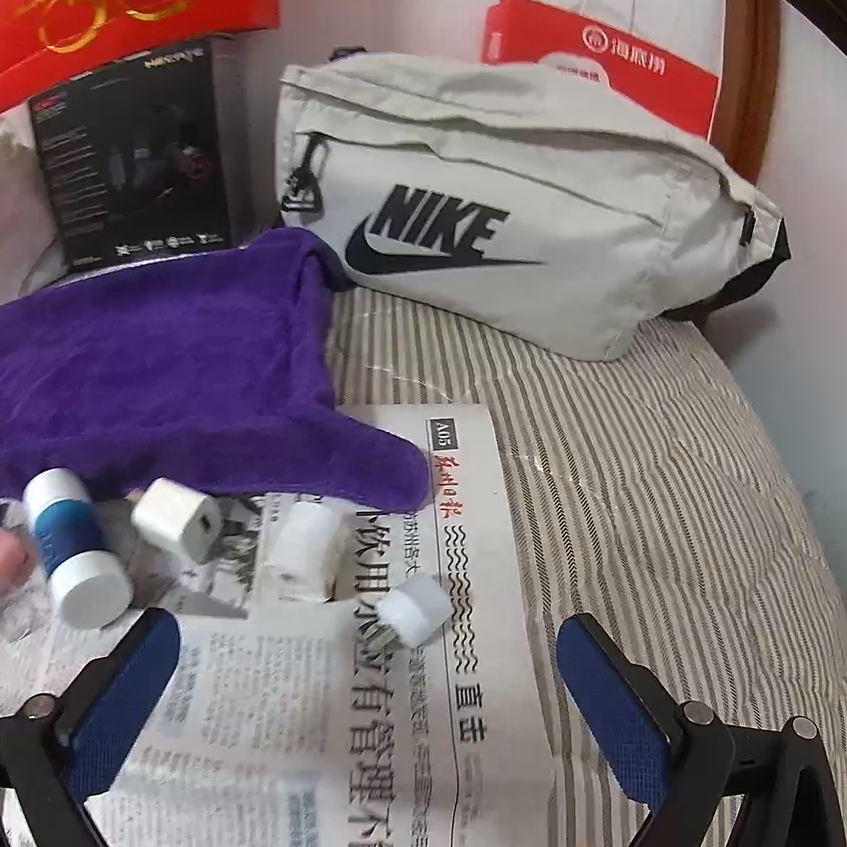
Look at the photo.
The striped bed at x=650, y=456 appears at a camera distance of 23.3cm.
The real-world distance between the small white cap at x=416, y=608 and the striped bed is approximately 17.9cm.
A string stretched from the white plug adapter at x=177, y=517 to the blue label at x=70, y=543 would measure 5.0cm.
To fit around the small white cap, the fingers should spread 2.6cm.
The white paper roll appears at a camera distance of 16.9cm.
